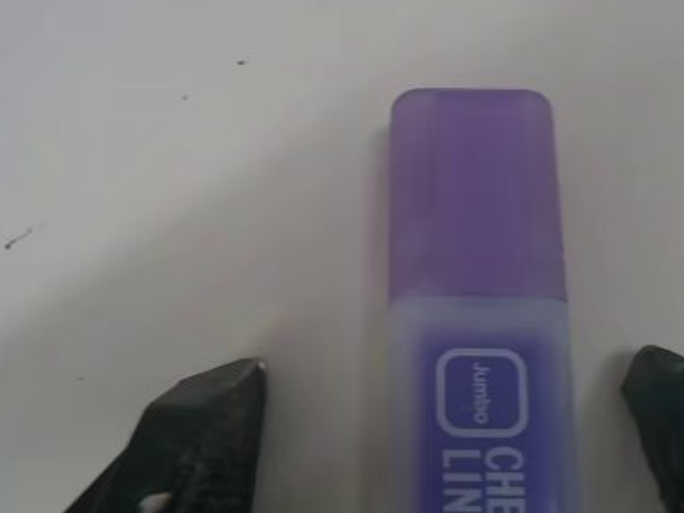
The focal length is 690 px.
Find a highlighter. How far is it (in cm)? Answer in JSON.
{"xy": [474, 247], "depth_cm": 9.7}
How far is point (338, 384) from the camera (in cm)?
10.5
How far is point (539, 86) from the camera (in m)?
0.12
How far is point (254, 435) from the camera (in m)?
0.10
